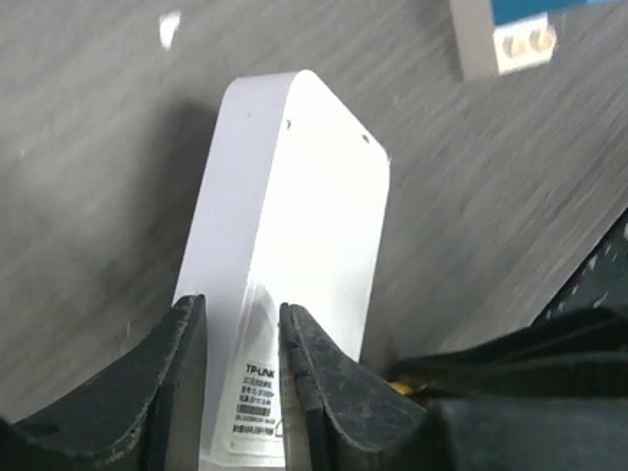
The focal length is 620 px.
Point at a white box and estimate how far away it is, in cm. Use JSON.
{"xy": [291, 202], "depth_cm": 16.3}
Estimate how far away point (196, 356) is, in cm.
11.6
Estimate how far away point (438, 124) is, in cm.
24.9
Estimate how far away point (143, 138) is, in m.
0.19
